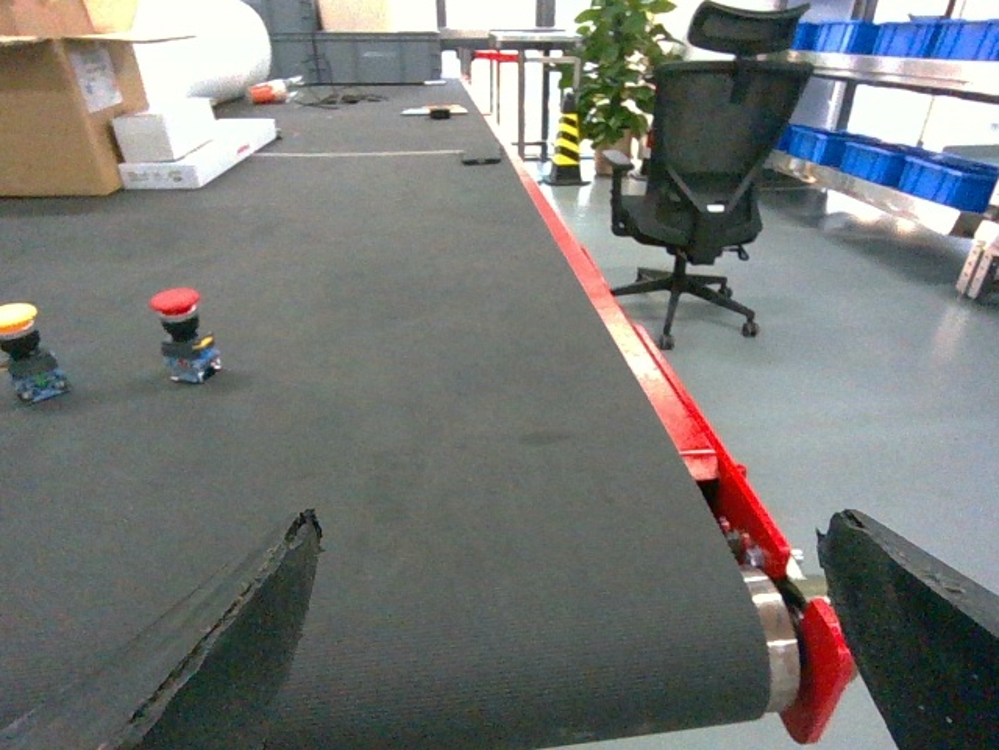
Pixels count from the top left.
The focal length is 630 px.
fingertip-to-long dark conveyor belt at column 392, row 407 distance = 44.9 centimeters
